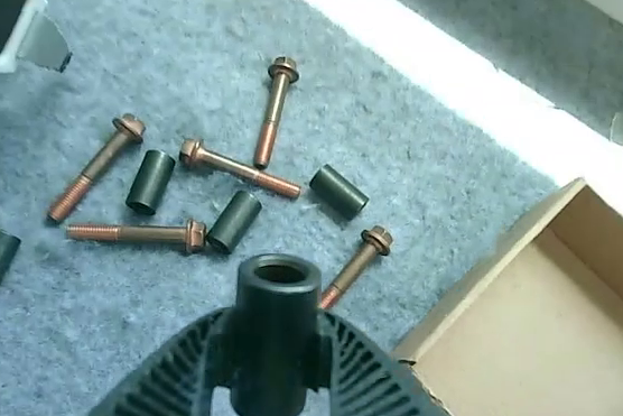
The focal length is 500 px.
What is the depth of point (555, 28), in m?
0.394
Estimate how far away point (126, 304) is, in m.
0.275
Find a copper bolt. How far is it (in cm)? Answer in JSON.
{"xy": [130, 128], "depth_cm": 29.4}
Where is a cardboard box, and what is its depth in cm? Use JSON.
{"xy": [530, 350], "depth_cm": 30.0}
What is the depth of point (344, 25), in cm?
36.4
